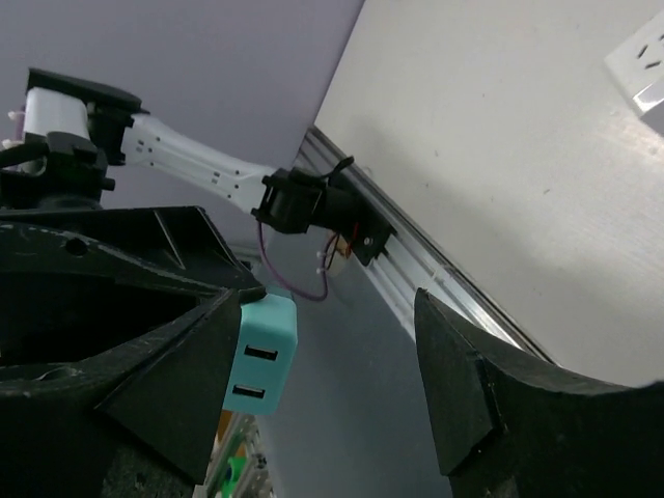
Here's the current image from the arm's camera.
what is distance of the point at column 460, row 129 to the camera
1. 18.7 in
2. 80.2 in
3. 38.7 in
1. 18.7 in
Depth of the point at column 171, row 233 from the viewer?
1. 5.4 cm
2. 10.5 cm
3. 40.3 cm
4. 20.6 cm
4. 20.6 cm
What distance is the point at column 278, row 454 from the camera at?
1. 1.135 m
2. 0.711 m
2. 0.711 m
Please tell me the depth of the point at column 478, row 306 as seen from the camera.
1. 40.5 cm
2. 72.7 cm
1. 40.5 cm
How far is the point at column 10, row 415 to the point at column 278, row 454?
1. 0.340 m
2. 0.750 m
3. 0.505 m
2. 0.750 m
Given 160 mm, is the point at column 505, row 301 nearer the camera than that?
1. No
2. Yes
1. No
